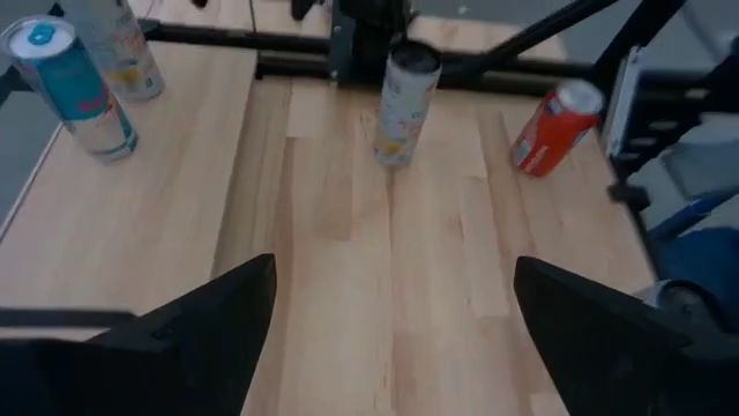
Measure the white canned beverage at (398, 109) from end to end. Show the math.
Physical span: about 15.7 cm
Endpoints: (381, 163), (421, 43)
Apparent span = sqrt((421 - 381)^2 + (163 - 43)^2) = 126 px
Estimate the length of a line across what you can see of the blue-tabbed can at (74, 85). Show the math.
Physical span: about 5.1 cm
Endpoints: (50, 105), (95, 69)
Apparent span = sqrt((95 - 50)^2 + (105 - 69)^2) = 58 px
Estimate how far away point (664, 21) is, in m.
0.489
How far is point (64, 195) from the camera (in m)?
0.375
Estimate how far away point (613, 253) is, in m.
0.480
